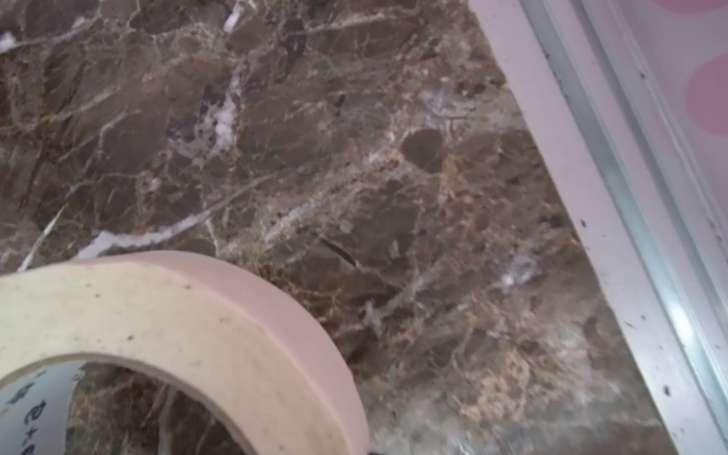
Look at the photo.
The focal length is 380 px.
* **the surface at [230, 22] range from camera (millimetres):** 152
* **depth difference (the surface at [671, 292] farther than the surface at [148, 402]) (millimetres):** 38
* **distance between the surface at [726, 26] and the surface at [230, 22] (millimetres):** 203
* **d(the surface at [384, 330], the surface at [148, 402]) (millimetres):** 98
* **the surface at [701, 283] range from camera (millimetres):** 193
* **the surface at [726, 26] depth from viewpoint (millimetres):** 189
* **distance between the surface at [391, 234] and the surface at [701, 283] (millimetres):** 147
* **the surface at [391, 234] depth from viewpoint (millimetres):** 151
